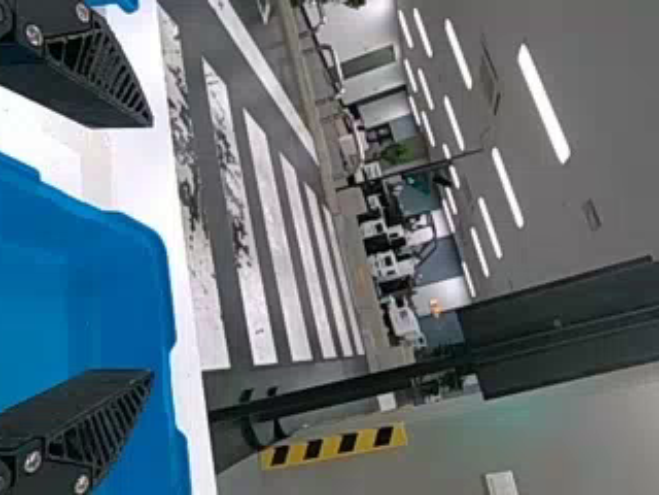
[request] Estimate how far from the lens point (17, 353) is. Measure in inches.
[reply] 14 in
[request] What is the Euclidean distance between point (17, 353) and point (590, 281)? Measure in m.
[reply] 1.73 m
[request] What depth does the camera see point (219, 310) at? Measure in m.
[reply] 2.43 m
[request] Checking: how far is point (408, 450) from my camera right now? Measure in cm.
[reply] 224 cm
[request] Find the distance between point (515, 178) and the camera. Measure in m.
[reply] 6.04 m
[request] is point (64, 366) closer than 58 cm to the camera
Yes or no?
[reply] Yes
